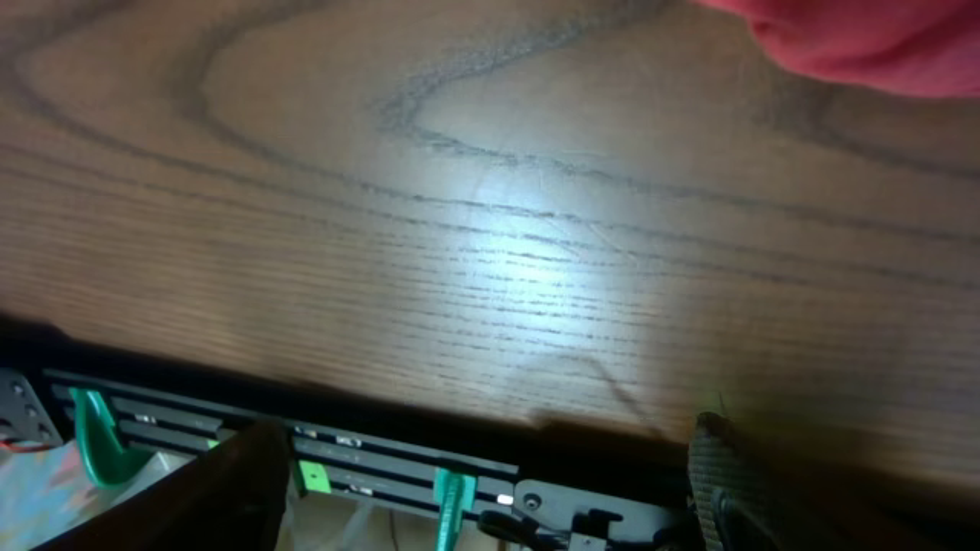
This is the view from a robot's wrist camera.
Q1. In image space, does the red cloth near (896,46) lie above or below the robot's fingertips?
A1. above

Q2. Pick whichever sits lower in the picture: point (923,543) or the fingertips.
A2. point (923,543)

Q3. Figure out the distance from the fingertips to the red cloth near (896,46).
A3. about 15.4 centimetres

